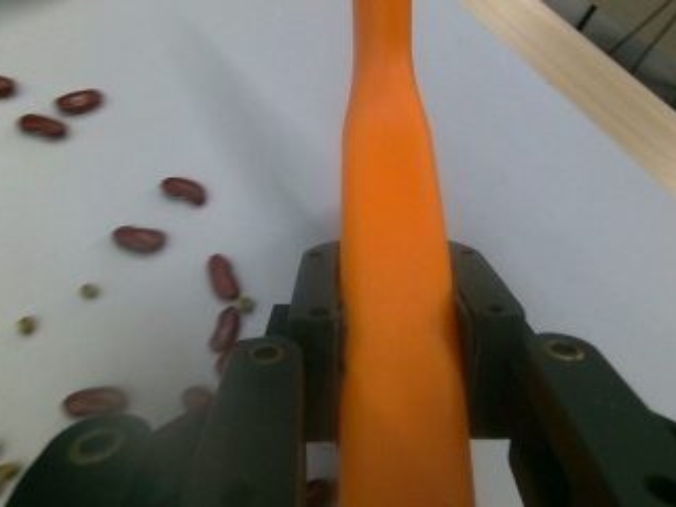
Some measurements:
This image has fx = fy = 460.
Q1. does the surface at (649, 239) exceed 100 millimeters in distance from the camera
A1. Yes

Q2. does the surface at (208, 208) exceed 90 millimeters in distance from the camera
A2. Yes

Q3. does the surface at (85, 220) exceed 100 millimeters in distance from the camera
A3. Yes

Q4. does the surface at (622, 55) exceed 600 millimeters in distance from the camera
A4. Yes

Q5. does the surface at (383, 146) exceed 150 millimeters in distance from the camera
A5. No

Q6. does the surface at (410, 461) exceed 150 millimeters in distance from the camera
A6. No

